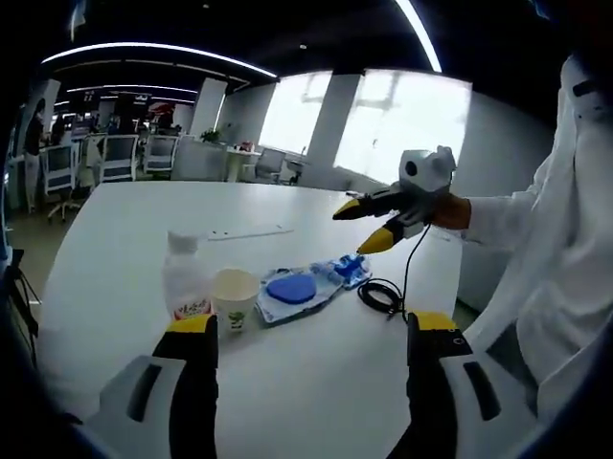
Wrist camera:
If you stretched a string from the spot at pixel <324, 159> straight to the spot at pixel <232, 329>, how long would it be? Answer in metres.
Approx. 3.2 m
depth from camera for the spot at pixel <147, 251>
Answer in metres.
Approx. 0.3 m
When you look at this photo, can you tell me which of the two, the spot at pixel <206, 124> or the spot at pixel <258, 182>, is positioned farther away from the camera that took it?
The spot at pixel <206, 124>
